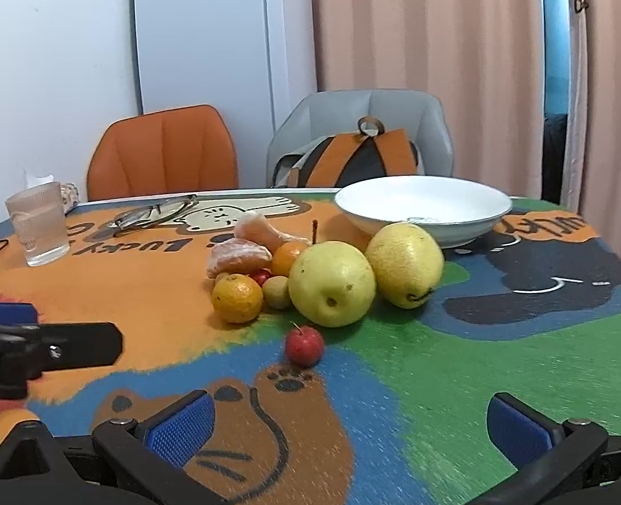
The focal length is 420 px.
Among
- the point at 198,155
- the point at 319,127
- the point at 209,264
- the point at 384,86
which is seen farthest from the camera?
the point at 384,86

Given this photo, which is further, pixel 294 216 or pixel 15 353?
pixel 294 216

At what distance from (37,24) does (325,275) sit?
116.8 cm

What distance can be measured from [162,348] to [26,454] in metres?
0.239

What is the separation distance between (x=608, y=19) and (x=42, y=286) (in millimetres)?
1909

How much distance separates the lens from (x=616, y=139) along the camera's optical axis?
136.1 centimetres

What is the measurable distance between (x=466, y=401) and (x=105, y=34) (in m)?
1.456

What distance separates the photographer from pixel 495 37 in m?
1.389

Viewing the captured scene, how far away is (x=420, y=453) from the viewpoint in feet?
0.632

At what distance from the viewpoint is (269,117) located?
50.34 inches

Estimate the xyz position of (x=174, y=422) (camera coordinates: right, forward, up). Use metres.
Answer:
(-0.036, 0.101, -0.043)

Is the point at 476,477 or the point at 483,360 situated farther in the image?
the point at 483,360

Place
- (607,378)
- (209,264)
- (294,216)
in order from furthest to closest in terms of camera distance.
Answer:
(294,216)
(209,264)
(607,378)

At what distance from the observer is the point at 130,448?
7.3cm

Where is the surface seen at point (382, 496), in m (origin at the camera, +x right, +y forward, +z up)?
(0.032, 0.171, -0.112)

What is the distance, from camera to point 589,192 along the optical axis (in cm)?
148.2

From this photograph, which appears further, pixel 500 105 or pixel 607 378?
pixel 500 105

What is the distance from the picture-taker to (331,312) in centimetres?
28.1

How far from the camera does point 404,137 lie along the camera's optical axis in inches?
36.28

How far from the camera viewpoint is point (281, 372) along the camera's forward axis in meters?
0.267

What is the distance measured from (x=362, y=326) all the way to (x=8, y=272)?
0.513m

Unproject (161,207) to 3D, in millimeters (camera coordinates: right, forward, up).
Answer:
(-246, 672, 77)

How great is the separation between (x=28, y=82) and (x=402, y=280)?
3.682 feet
